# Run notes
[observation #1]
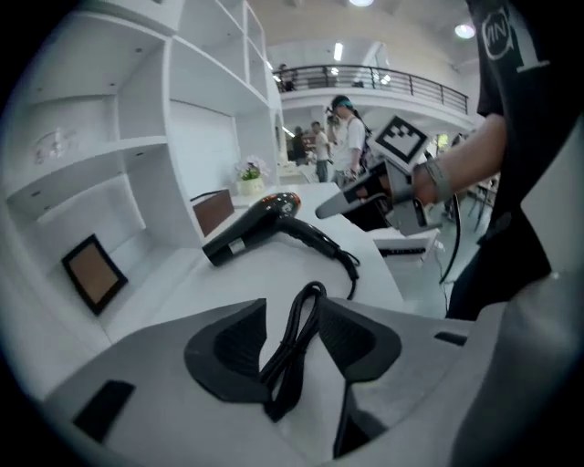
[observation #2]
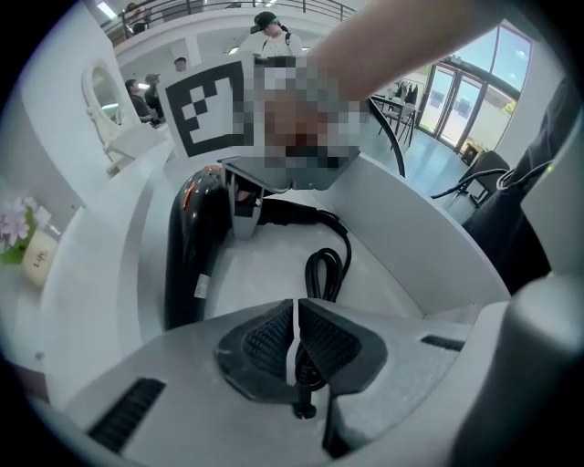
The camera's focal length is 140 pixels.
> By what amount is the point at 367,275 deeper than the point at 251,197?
Roughly 4.0 centimeters
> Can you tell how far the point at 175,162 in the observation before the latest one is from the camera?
Roughly 19.4 centimeters
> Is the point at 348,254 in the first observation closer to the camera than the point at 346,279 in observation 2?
Nope
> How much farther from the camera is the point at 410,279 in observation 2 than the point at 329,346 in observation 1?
7.7 centimeters
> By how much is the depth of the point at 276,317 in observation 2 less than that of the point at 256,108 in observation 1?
54.2 centimeters
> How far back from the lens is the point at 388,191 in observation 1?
Roughly 15.7 centimeters
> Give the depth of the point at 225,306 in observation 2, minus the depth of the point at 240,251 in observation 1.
-12.3 centimeters
